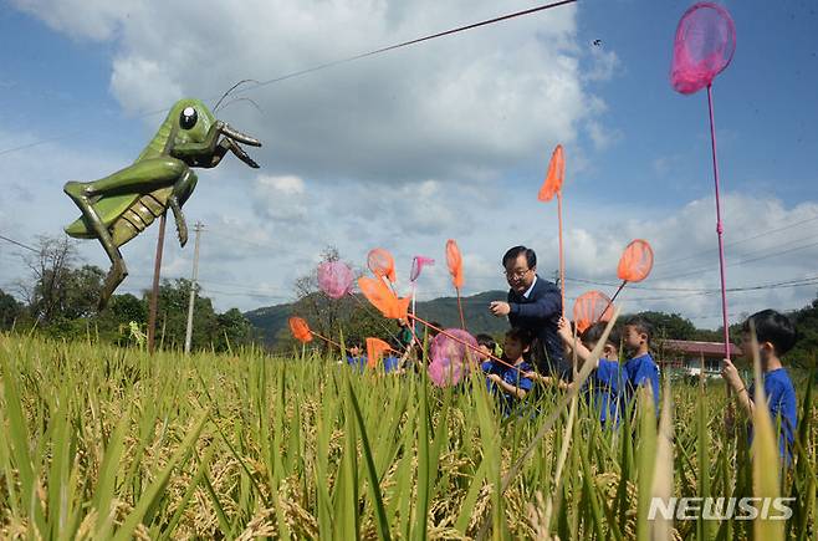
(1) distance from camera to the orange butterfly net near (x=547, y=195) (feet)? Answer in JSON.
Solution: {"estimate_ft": 13.2}
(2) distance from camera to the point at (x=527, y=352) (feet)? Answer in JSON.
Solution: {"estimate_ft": 18.0}
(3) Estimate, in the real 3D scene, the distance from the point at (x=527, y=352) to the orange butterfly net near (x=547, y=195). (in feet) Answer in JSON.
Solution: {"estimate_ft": 5.7}
